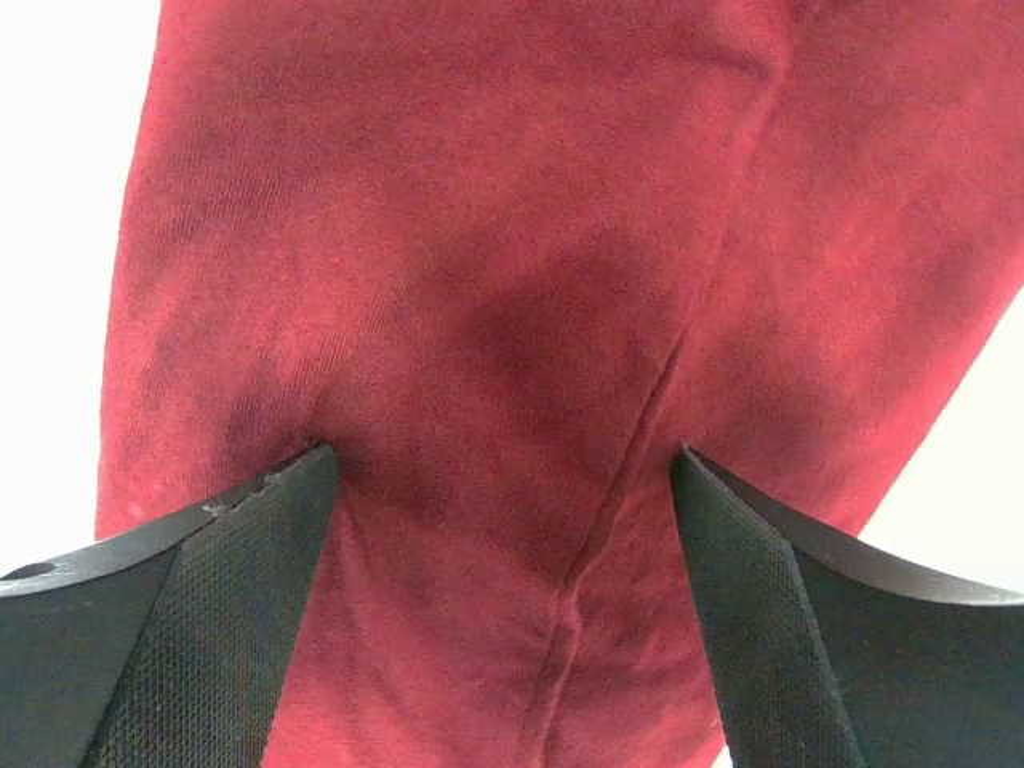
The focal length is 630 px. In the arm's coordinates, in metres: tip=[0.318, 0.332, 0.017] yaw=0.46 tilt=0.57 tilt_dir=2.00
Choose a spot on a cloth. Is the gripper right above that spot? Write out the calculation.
Cloth: pixel (503, 248)
Where the gripper would land: (501, 459)
Gap right in the picture ≈ 0.002 m
Gap up in the picture ≈ 0.051 m
Picture right, in the arm's axes = (cos(yaw), sin(yaw)) = (cos(0.46), sin(0.46)) = (0.896, 0.444)
Picture up, in the arm's axes = (-sin(yaw), cos(yaw)) = (-0.444, 0.896)
Move = gap right × picture right + gap up × picture up = 0.002 × (0.896, 0.444) + 0.051 × (-0.444, 0.896) = (-0.021, 0.047) m
Target = tip + move = (0.318, 0.332) + (-0.021, 0.047) = (0.297, 0.379) m
Length of the move = √((-0.021)² + 0.047²) = 0.051 m
Lined up (within 0.02 m)? 0.051 ≥ 0.02, so no
